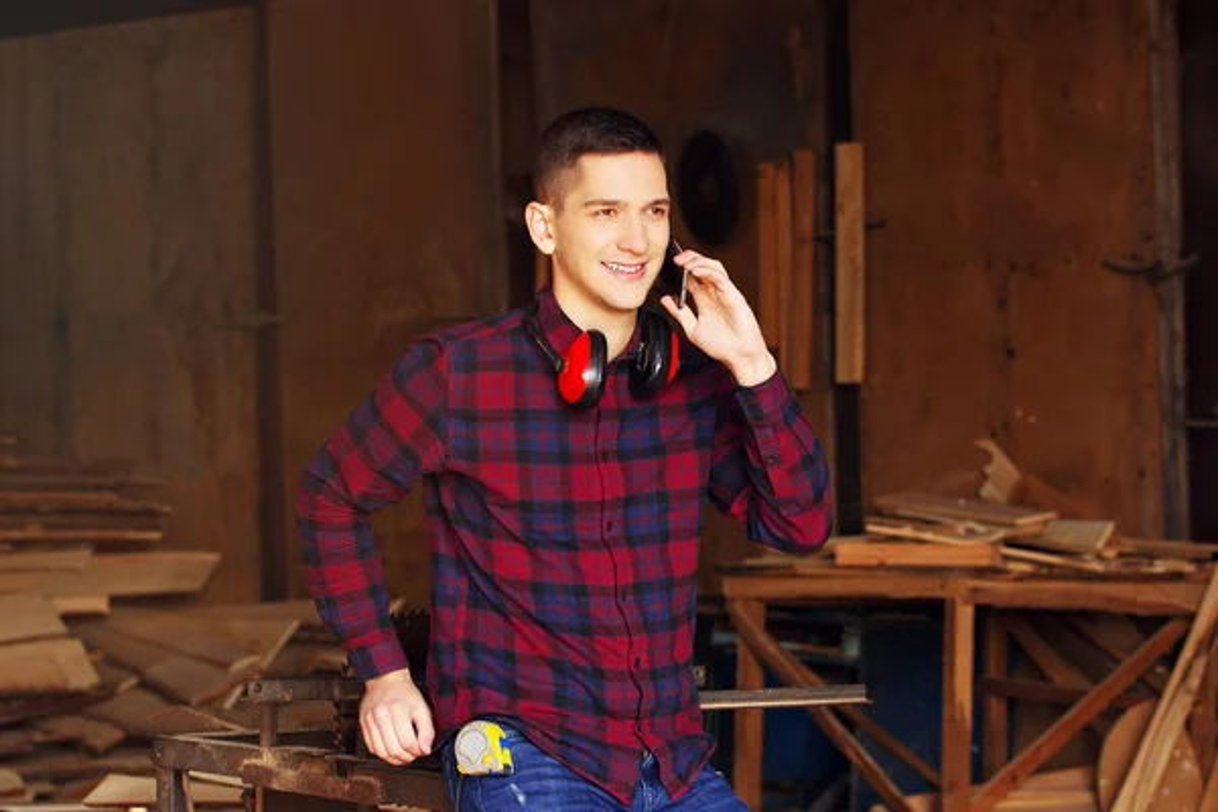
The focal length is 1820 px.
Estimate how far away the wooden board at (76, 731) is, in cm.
777.7
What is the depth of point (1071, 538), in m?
6.957
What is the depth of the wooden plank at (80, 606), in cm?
857.8
